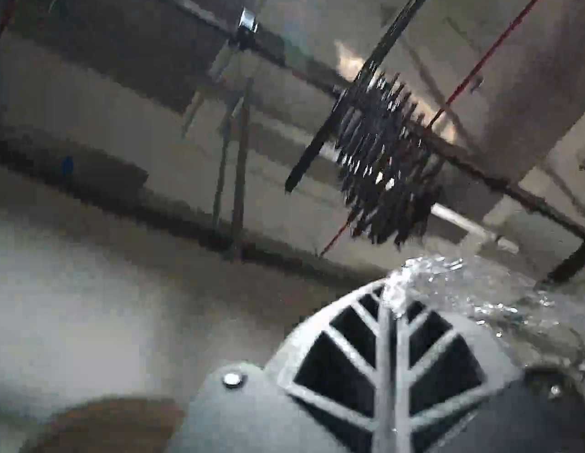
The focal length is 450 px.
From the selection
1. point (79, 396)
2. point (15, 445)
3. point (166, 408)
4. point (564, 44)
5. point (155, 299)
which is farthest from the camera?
point (564, 44)

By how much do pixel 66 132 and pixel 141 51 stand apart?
81.0 cm

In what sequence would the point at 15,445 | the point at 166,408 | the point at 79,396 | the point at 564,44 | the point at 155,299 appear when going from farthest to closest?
the point at 564,44
the point at 155,299
the point at 166,408
the point at 79,396
the point at 15,445

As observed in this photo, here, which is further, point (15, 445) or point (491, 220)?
point (491, 220)

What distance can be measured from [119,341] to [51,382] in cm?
29.4

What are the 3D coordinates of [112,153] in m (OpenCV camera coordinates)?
(-1.346, -0.522, 3.452)

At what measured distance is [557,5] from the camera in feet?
9.117

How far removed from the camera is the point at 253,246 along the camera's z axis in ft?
8.284

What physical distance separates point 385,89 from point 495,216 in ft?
11.619

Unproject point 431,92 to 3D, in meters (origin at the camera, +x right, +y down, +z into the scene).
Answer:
(1.087, -1.075, 3.378)

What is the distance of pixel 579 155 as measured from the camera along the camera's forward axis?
3.587m

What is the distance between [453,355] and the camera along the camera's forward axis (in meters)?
0.093

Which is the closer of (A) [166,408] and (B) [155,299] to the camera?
(A) [166,408]

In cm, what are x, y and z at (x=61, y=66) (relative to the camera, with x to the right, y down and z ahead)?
(-161.0, -105.6, 307.7)

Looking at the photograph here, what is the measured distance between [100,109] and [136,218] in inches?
57.54

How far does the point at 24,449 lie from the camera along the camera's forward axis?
1.337 meters

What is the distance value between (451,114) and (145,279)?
267.9 cm

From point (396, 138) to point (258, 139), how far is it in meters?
2.445

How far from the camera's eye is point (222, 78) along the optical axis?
10.949 ft

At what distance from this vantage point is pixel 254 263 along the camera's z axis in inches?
95.37

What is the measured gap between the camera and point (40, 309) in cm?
165.8

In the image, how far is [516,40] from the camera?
3008mm

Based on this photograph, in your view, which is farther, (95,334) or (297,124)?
(297,124)
